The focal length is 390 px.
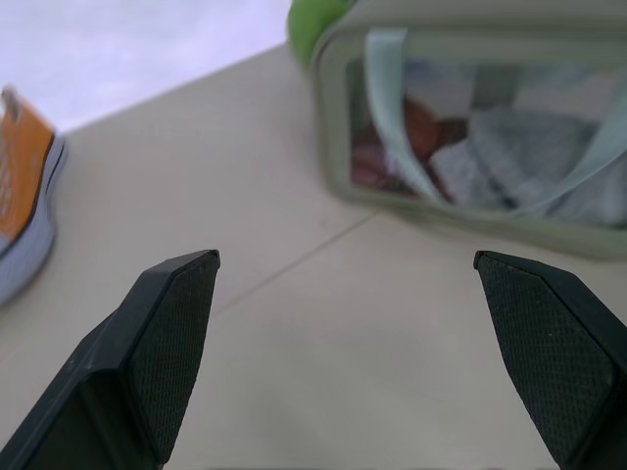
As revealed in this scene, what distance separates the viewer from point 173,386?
0.234 ft

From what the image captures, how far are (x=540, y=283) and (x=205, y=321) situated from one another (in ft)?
0.234

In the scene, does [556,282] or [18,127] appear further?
[18,127]

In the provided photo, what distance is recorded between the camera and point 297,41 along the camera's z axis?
267 mm

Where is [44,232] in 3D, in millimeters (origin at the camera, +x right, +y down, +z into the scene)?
(-254, -4, 357)

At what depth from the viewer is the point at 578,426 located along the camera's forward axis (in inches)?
2.50

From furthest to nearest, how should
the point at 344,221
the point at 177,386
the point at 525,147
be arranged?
the point at 344,221 > the point at 525,147 > the point at 177,386

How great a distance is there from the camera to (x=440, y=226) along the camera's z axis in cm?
32.4

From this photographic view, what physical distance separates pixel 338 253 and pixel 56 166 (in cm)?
36.2

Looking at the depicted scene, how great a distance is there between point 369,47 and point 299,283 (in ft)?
0.577

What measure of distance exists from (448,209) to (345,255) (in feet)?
0.290

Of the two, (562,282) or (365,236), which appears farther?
(365,236)

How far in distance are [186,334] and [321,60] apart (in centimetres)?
23.2

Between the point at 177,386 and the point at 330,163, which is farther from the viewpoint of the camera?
the point at 330,163

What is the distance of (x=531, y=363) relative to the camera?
0.254 feet

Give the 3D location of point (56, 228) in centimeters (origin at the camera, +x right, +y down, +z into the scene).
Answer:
(-27.1, -0.9, 39.8)

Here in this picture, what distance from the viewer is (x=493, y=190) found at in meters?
0.282

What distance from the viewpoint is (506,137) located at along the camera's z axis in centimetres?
26.9

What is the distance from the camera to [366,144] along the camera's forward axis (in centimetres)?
29.6

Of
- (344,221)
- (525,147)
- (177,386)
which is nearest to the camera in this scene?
(177,386)

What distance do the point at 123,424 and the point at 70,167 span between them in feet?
1.680

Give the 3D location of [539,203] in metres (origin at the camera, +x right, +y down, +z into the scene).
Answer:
(0.155, -0.024, 0.266)

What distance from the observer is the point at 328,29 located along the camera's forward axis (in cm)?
25.4
